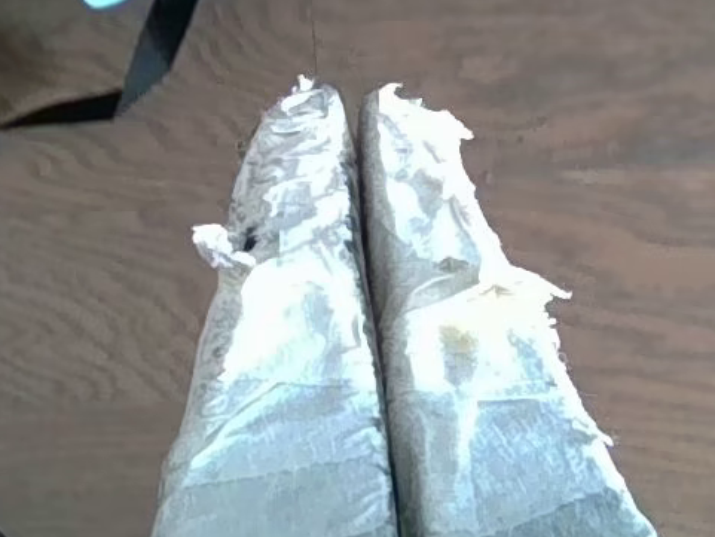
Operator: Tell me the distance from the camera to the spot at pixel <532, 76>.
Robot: 0.614 m
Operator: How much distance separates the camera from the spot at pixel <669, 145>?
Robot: 0.613 m
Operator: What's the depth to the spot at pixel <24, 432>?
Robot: 0.616 m
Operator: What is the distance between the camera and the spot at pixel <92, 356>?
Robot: 0.616 m
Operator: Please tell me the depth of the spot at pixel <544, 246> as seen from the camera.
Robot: 0.613 m
